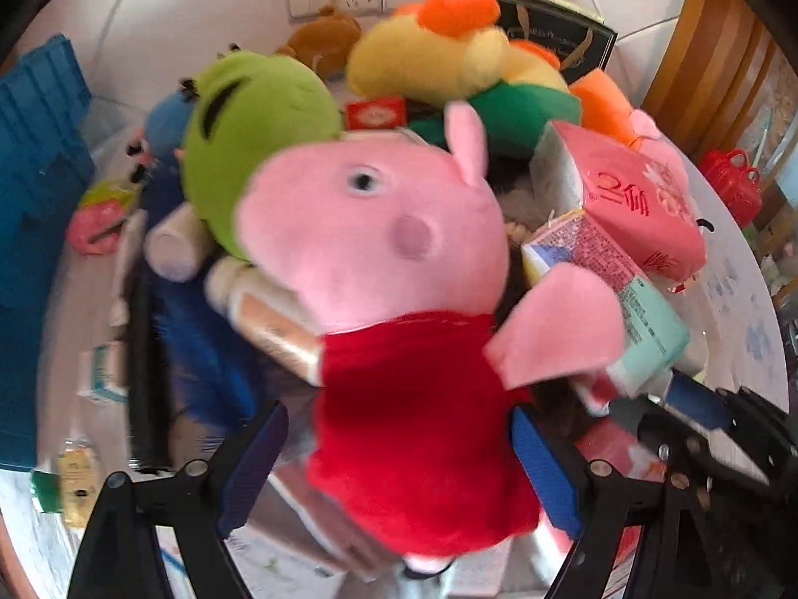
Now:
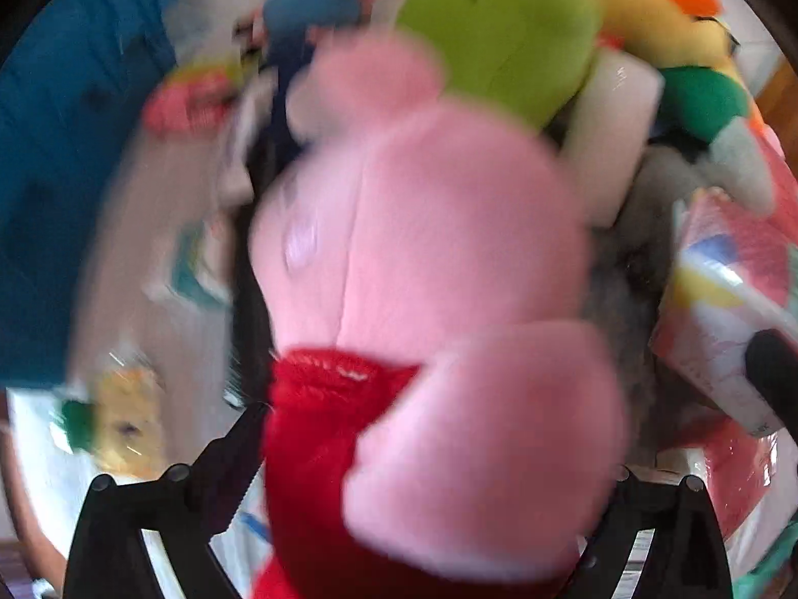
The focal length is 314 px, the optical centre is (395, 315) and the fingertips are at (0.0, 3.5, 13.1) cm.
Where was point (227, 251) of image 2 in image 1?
[122, 364]
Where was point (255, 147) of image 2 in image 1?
[131, 277]
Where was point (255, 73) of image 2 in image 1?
[138, 197]
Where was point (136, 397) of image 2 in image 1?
[84, 469]
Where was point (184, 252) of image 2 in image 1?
[98, 367]
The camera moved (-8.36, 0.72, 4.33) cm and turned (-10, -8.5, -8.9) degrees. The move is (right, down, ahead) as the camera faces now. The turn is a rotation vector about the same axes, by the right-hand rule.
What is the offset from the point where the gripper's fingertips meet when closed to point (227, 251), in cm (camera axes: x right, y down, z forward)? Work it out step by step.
In image 1: (122, 364)
Lens distortion: too large to triangulate
Estimated depth ≈ 13.9 cm
Right of the camera ≈ -8.4 cm
Down from the camera ≈ -3.2 cm
Offset = (right, down, depth) − fingertips = (-8.4, -3.2, 13.9) − (0.0, 3.5, 13.1) = (-8.4, -6.7, 0.8) cm
Is that point where the fingertips would close? no
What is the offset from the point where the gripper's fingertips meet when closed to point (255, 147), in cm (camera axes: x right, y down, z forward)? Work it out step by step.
In image 1: (131, 277)
Lens distortion: too large to triangulate
Estimated depth ≈ 14.1 cm
Right of the camera ≈ -7.6 cm
Down from the camera ≈ -9.2 cm
Offset = (right, down, depth) − fingertips = (-7.6, -9.2, 14.1) − (0.0, 3.5, 13.1) = (-7.6, -12.7, 1.0) cm
Is that point where the fingertips would close? no
